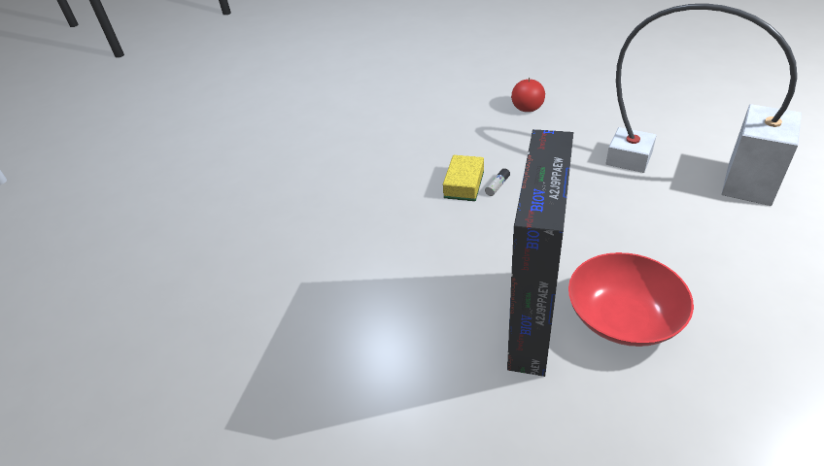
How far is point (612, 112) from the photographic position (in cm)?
133.1

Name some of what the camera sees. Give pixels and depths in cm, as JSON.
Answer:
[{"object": "battery", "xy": [497, 182], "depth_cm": 114.8}, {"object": "box", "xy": [537, 249], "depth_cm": 67.6}]

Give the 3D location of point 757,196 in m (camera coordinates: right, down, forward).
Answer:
(0.627, -0.066, 1.060)

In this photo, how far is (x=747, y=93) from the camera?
1.340m

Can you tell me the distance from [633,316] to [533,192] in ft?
1.087

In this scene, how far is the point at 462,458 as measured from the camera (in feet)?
2.502

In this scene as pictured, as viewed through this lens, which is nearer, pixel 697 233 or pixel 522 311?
pixel 522 311

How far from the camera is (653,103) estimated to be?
52.88 inches

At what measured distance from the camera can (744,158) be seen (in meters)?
1.027

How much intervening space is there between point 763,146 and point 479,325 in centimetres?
58.0

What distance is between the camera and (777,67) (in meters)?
1.413

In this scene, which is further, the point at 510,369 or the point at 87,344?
the point at 87,344

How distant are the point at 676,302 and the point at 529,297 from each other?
0.296 meters

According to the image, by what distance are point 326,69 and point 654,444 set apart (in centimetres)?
124.4

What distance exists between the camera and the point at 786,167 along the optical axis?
1.002 metres

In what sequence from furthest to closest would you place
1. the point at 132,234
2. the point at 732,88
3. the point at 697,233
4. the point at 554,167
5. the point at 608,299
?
1. the point at 732,88
2. the point at 132,234
3. the point at 697,233
4. the point at 608,299
5. the point at 554,167

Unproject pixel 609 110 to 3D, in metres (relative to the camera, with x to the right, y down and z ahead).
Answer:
(0.453, -0.281, 1.338)

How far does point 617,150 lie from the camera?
3.793 feet
